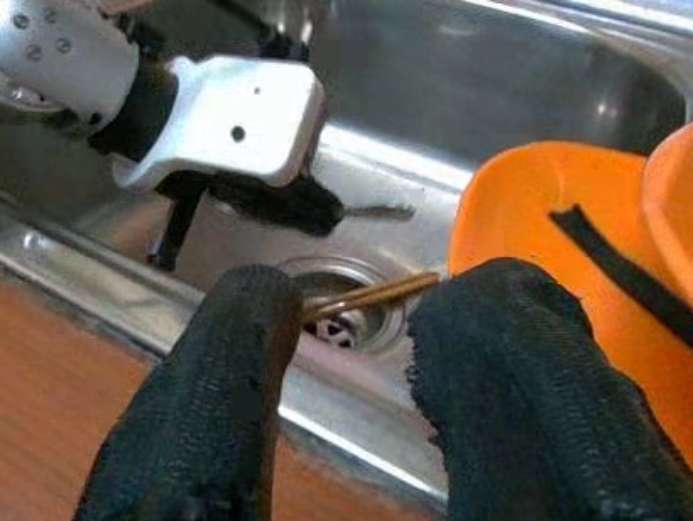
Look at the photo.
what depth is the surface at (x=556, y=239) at I'd estimate 247 millimeters.
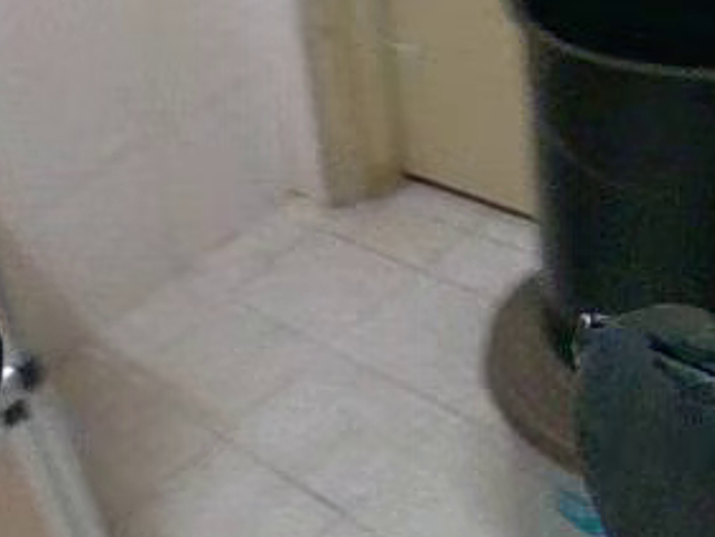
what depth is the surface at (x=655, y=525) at I'd estimate 88 millimeters.
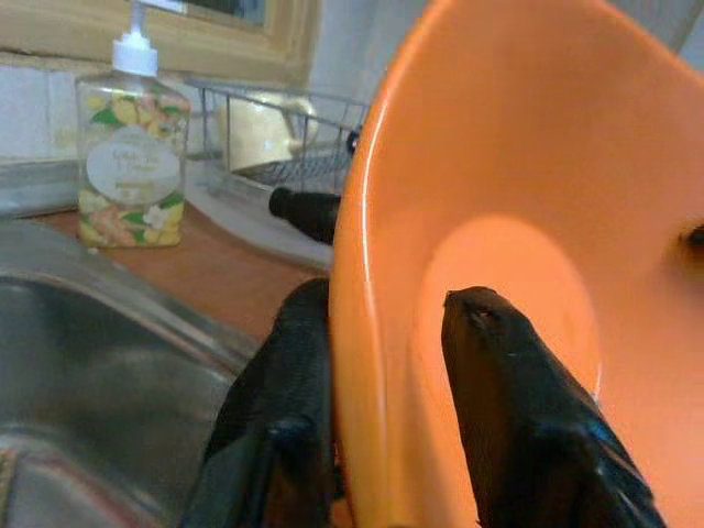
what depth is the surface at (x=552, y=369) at I'd estimate 68 millimeters.
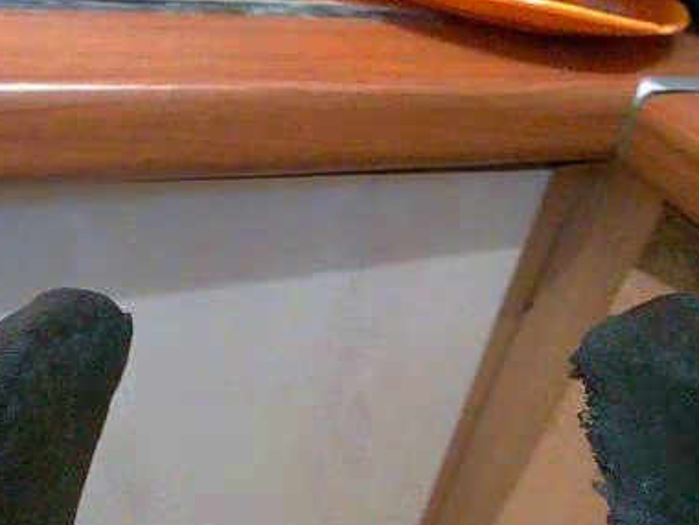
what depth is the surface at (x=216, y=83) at I'd estimate 235 millimeters.
